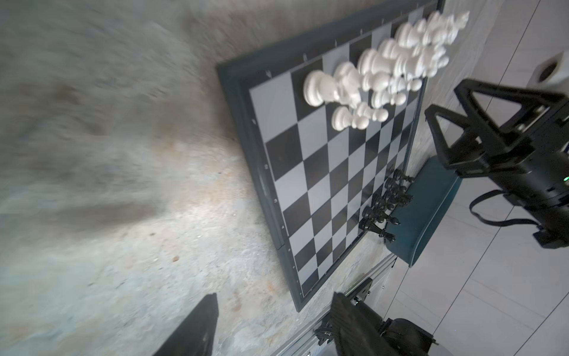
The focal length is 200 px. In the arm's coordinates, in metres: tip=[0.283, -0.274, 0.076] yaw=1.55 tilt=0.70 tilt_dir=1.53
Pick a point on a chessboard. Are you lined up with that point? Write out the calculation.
Chessboard: pixel (319, 169)
Where the gripper would land, going straight down: (212, 233)
Offset right in the picture ≈ 0.085 m
Offset up in the picture ≈ 0.028 m
Picture right, in the arm's axes = (cos(yaw), sin(yaw)) = (cos(1.55), sin(1.55)) = (0.021, 1.000)
Picture up, in the arm's axes = (-sin(yaw), cos(yaw)) = (-1.000, 0.021)
Move = offset right * picture right + offset up * picture up = 0.085 * (0.021, 1.000) + 0.028 * (-1.000, 0.021) = (-0.026, 0.086) m
Goal = tip + move = (0.283, -0.274) + (-0.026, 0.086) = (0.257, -0.188) m
Length of the move = sqrt((-0.026)^2 + 0.086^2) = 0.090 m
Lined up (within 0.02 m)? 0.090 >= 0.02, so no
